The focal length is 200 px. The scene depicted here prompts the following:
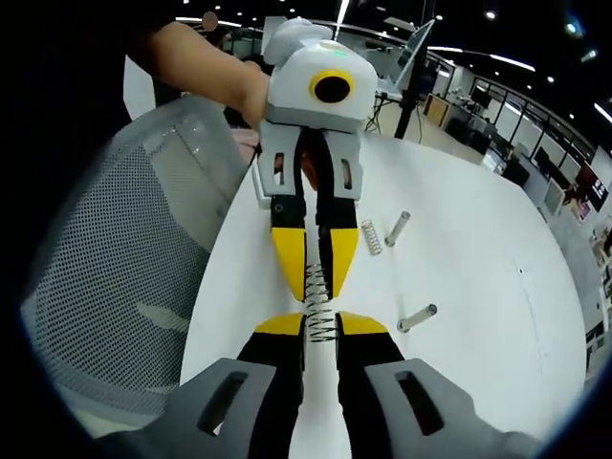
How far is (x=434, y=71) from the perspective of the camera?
363.7 cm

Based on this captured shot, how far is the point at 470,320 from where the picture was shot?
0.640ft

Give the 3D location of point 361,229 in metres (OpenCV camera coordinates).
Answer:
(0.069, 0.007, 0.286)

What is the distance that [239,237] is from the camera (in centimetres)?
25.0

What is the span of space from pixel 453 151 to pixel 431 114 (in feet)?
5.90

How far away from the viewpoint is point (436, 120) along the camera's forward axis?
3893 mm

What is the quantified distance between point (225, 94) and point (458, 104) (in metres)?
5.81

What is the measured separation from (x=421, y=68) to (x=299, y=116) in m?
0.64

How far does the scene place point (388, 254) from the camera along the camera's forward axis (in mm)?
261

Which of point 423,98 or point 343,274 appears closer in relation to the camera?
point 343,274

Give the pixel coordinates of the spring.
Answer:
(319, 312)

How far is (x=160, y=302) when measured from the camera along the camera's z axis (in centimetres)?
16.1

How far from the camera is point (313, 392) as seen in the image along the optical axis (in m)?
0.14

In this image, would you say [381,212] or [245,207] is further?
[381,212]

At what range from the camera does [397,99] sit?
404mm

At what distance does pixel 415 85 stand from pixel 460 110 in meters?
4.71

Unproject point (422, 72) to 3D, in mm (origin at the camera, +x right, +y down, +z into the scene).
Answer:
(352, -499, 447)

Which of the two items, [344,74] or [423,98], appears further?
[423,98]
